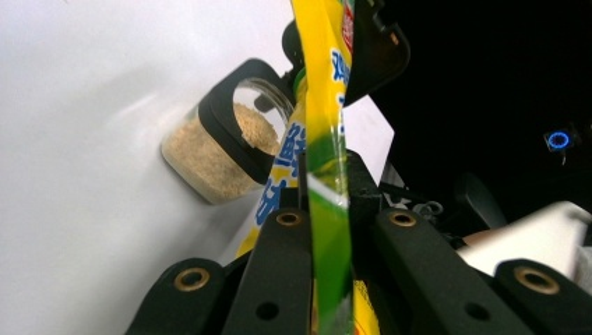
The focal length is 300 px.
1. What is the distance between the camera and the pouch @ (328, 173)? Answer in a sentence.
The pouch @ (328, 173) sits about 0.078 m away.
2. In this image, which is closer: point (186, 53) or point (74, 123)? Answer in a sentence.
Point (74, 123) is in front.
3. I want to know how far the jar @ (210, 157) is from the camera. Tell me briefly.
Roughly 0.203 m from the viewpoint.
4. Taking point (49, 131) as the closer one, how much farther is point (94, 74)? Answer in a sentence.
My estimate is 0.028 m.
5. 0.4 m — is point (196, 133) closer than that to the camera? (yes/no)
yes
6. If I drew a straight line from the jar @ (210, 157) to point (94, 74), how long would it be? Tell me briefly.
Roughly 0.104 m.
7. Relative to the camera, is point (370, 157) farther off than point (31, 274)? (yes/no)
yes
